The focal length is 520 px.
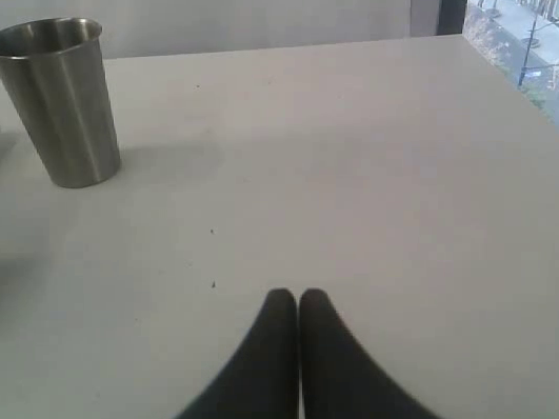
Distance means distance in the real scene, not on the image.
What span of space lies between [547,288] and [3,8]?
753mm

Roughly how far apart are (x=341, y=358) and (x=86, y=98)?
0.364 meters

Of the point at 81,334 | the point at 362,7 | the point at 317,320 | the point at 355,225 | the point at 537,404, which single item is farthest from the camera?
the point at 362,7

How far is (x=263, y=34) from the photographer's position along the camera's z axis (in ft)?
2.504

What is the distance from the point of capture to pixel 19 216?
0.412m

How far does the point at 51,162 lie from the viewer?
1.386 ft

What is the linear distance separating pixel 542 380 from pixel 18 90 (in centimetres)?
38.0

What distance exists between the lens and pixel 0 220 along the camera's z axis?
16.09 inches

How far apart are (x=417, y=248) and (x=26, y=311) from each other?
0.844ft

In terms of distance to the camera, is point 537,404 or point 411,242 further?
point 411,242

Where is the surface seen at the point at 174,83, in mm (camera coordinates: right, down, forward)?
(-127, -152, 626)

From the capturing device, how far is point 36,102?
38.0 centimetres

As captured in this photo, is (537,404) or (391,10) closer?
(537,404)

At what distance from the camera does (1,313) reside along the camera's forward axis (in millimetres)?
328

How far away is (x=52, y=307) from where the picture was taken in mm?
330

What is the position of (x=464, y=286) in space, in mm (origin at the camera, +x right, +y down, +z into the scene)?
(117, 49, 328)

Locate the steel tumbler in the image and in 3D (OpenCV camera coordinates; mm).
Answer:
(57, 100), at (-162, -80, 382)

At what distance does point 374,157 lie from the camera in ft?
1.524
